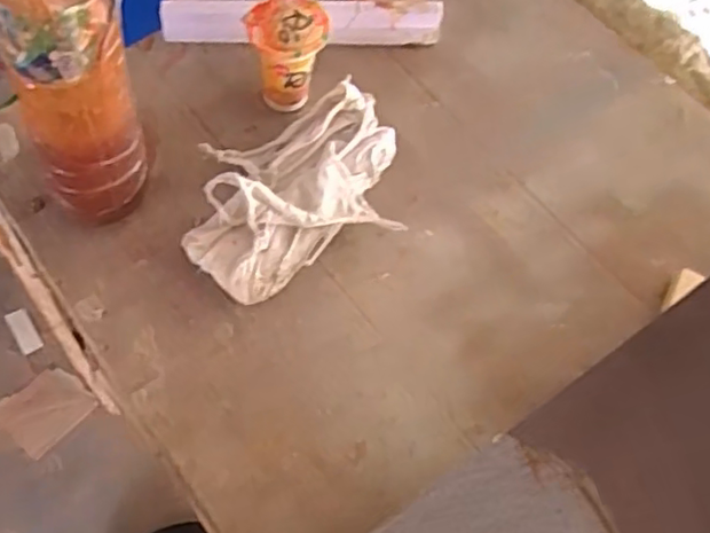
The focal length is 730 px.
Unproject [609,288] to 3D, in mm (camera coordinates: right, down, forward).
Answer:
(213, 19, 650)

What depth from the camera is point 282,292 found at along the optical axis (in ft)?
2.017

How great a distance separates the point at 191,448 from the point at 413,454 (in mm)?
171

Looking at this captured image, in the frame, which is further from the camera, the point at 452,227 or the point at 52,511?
the point at 52,511

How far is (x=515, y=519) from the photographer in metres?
0.504

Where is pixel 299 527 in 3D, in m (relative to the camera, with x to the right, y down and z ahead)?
(-0.041, 0.191, 0.529)

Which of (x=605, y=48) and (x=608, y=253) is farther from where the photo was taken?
(x=605, y=48)

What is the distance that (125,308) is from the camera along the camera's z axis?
58.8 centimetres

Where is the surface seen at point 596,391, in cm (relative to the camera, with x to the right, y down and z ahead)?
(17.6, 9.3, 56.5)

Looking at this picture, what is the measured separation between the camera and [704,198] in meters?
0.698

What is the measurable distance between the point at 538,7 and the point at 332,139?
30.1cm

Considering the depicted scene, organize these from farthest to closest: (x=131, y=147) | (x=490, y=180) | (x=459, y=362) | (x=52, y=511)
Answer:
(x=52, y=511), (x=490, y=180), (x=459, y=362), (x=131, y=147)

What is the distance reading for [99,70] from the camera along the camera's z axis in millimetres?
469

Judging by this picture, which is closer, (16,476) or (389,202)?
(389,202)

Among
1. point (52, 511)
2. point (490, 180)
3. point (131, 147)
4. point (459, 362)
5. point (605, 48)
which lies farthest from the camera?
point (52, 511)

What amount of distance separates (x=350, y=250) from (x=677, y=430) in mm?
290

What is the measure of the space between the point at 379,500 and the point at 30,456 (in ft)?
3.146

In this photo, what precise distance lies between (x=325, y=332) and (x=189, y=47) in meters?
0.327

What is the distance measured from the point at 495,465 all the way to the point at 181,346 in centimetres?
25.6

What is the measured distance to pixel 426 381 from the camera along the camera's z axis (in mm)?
603

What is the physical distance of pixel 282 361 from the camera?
593 mm

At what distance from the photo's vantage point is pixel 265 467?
0.547 m

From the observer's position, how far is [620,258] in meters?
0.664
